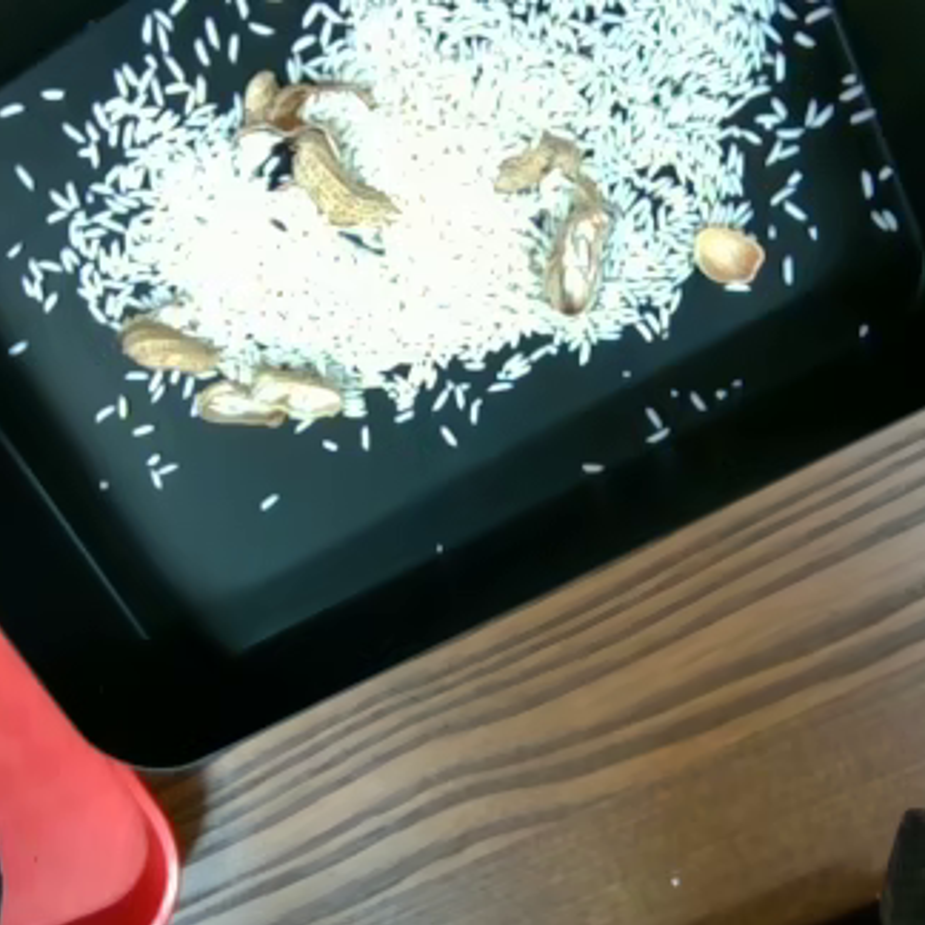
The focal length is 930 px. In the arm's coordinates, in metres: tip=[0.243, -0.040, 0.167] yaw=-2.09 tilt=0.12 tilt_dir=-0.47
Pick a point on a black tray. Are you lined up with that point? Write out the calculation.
Black tray: at (198, 612)
Spot straight below the gripper: (446, 446)
Offset right in the image ≈ -0.075 m
Offset up in the image ≈ -0.052 m
Image right, in the arm's axes = (cos(yaw), sin(yaw)) = (cos(-2.09), sin(-2.09)) = (-0.496, -0.868)
Image up, in the arm's axes = (-sin(yaw), cos(yaw)) = (0.868, -0.496)
Move = offset right × image right + offset up × image up = -0.075 × (-0.496, -0.868) + (-0.052) × (0.868, -0.496) = (-0.008, 0.091) m
Goal = tip + move = (0.243, -0.040) + (-0.008, 0.091) = (0.235, 0.051) m
Length of the move = √((-0.008)² + 0.091²) = 0.091 m
Lined up (within 0.02 m)? 0.091 ≥ 0.02, so no
